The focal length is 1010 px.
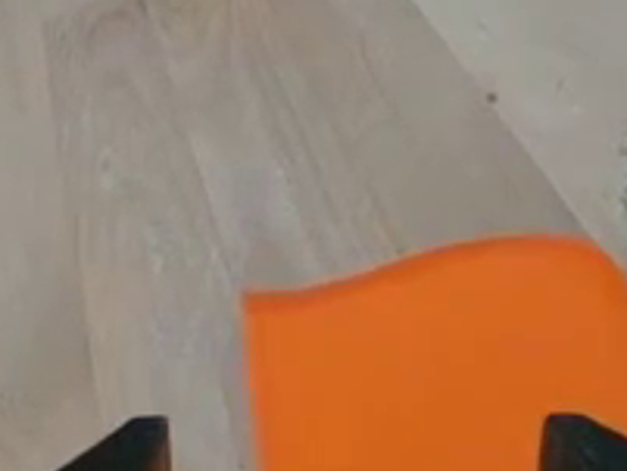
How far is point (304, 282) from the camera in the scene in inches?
11.30

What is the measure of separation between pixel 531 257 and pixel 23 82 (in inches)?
9.55

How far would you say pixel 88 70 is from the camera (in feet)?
1.333

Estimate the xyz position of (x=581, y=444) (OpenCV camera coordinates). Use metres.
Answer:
(0.025, 0.020, 0.097)

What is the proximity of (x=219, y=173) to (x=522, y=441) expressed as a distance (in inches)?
5.83

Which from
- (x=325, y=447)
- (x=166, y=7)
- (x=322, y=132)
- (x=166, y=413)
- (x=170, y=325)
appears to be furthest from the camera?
(x=166, y=7)

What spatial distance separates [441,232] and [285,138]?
75 mm

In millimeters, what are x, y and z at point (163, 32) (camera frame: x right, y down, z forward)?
(-61, -82, 410)

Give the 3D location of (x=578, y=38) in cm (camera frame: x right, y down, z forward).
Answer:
(8.4, -6.2, 32.8)

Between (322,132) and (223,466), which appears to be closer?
(223,466)

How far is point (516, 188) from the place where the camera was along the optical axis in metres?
0.289

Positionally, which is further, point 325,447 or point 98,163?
point 98,163

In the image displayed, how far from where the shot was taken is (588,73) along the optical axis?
31.6cm

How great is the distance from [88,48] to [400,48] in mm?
141

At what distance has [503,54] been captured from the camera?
0.335 m

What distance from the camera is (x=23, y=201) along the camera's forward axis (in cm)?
35.6

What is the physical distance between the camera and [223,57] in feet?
1.257

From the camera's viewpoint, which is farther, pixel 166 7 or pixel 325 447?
pixel 166 7

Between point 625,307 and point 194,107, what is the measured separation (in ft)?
0.588

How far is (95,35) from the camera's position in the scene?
425 millimetres

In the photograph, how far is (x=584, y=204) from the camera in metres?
0.278

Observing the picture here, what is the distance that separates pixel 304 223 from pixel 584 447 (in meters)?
0.213

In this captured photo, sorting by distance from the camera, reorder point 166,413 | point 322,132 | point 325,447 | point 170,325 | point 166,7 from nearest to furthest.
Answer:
1. point 325,447
2. point 166,413
3. point 170,325
4. point 322,132
5. point 166,7
